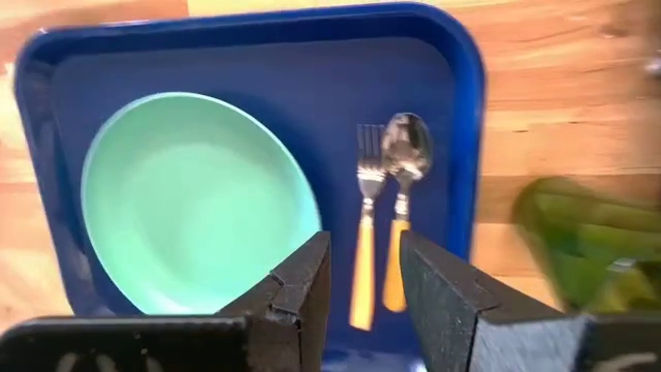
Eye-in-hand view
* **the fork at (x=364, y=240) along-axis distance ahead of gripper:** 188 millimeters
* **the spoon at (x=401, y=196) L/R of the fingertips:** right
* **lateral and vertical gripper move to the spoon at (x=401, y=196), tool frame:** right 49 millimeters / down 61 millimeters
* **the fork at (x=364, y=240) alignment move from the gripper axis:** right 16 millimeters / down 105 millimeters
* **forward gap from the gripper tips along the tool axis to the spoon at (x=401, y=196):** 190 millimeters
